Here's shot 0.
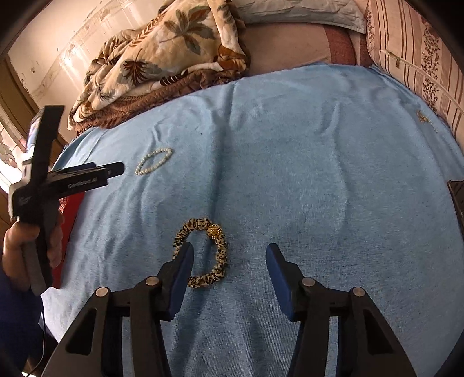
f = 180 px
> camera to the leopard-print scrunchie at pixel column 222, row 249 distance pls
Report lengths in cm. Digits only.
15.2
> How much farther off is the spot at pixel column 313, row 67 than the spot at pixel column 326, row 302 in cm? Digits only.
27.2
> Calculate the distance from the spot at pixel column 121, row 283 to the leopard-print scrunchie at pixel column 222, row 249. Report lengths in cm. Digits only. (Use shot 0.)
13.2
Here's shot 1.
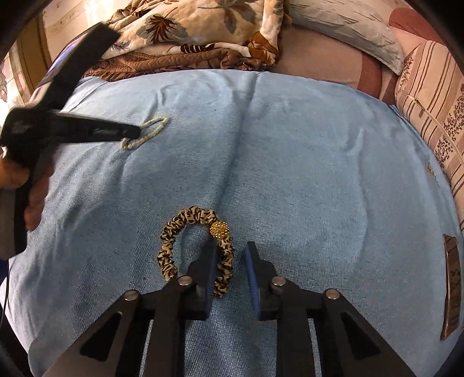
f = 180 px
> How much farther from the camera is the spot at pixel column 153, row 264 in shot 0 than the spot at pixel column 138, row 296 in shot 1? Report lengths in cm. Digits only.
10.7
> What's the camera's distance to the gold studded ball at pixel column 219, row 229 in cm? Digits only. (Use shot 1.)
12.2
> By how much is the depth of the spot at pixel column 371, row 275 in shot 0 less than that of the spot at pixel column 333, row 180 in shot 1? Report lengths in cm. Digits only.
5.7
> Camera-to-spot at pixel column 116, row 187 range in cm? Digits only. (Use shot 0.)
27.4
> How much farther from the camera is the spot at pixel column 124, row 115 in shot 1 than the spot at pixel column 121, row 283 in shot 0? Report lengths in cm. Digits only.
6.9
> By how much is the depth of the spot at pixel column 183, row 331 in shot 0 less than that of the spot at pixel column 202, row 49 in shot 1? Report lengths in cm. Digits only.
19.9
